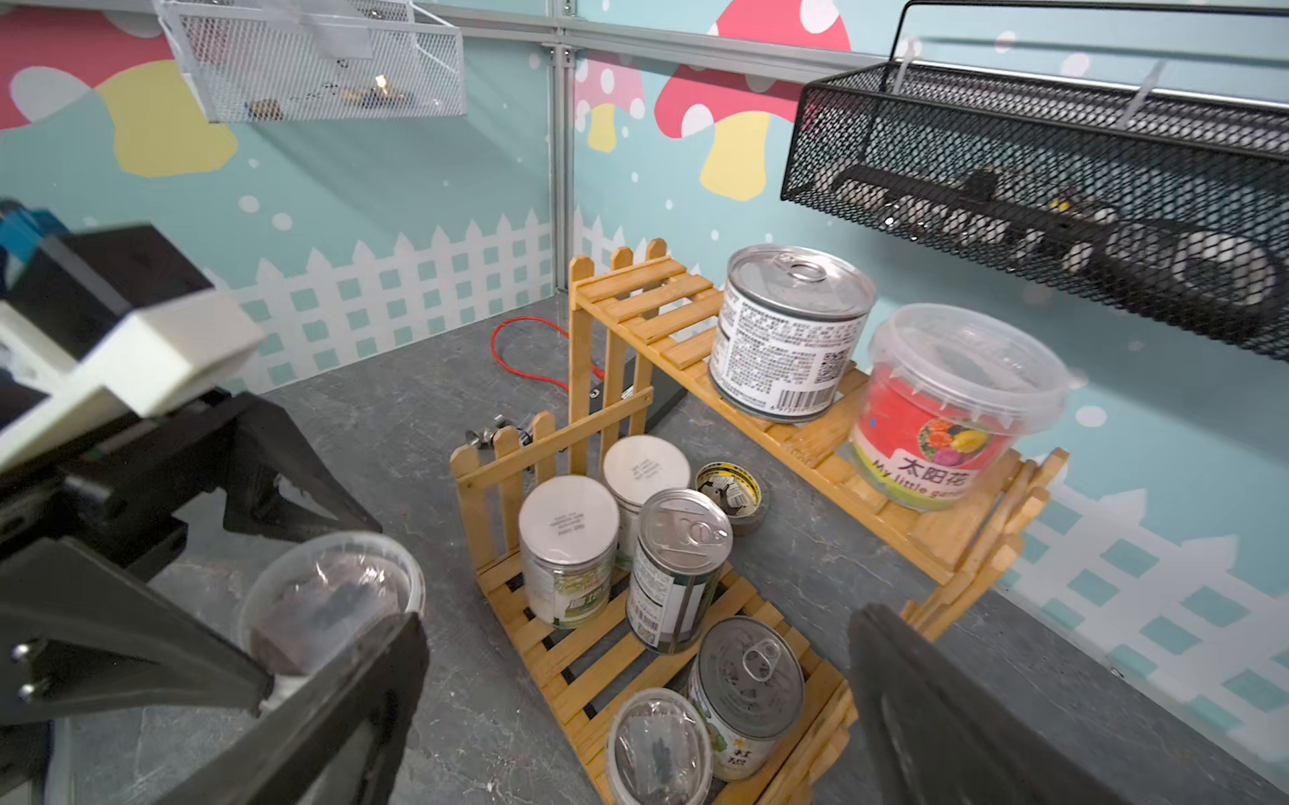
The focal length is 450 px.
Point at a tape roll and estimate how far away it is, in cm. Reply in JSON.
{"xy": [722, 479], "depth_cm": 57.8}
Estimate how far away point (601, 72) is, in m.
0.722
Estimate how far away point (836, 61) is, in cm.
46.1
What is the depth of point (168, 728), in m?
0.344
